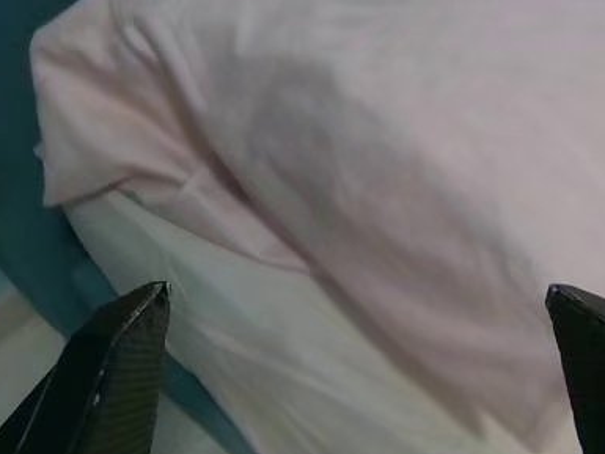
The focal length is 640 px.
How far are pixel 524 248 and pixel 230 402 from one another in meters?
0.250

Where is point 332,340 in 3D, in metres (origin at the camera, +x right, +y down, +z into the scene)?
(0.018, 0.065, 0.355)

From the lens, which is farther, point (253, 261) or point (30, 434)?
point (253, 261)

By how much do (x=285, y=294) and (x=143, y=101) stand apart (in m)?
0.141

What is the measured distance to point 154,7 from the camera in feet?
1.090

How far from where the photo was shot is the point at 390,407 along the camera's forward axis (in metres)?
0.336

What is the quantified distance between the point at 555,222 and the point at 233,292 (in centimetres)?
19.7

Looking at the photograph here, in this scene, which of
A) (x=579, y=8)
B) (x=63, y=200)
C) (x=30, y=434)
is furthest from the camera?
(x=63, y=200)

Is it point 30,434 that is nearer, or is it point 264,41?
point 30,434

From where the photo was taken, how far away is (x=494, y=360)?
268mm

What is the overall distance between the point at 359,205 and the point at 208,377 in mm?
206

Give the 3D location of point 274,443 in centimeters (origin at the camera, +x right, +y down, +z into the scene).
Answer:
(-1.8, 14.6, 41.4)

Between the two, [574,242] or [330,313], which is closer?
[574,242]

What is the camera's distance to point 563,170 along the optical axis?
28.4cm

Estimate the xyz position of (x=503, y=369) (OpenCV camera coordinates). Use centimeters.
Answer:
(8.9, 6.2, 26.6)

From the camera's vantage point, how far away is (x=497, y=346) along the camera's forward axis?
0.264 m

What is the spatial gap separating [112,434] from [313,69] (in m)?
0.242

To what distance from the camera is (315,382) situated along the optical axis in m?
0.355

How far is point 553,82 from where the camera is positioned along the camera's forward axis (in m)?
0.307

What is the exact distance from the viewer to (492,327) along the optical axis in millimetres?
264

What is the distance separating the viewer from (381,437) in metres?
0.336

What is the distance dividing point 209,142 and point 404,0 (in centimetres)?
13.2

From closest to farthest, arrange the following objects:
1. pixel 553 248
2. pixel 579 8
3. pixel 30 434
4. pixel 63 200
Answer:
pixel 30 434 < pixel 553 248 < pixel 579 8 < pixel 63 200
